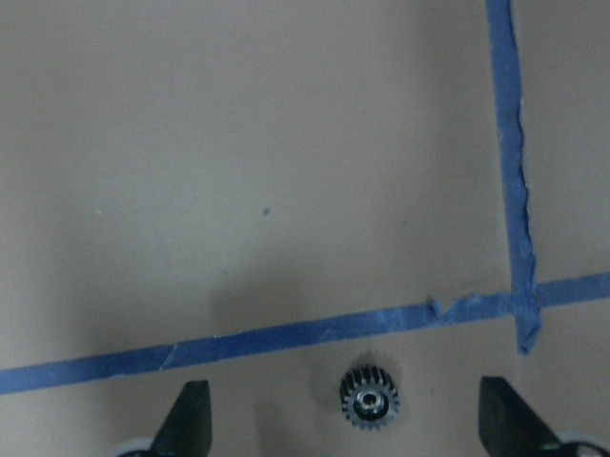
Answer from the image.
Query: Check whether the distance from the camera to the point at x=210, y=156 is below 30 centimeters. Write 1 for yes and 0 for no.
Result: 1
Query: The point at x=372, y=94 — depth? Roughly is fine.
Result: approximately 15 centimeters
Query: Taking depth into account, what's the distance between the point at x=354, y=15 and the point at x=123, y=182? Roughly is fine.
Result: approximately 10 centimeters
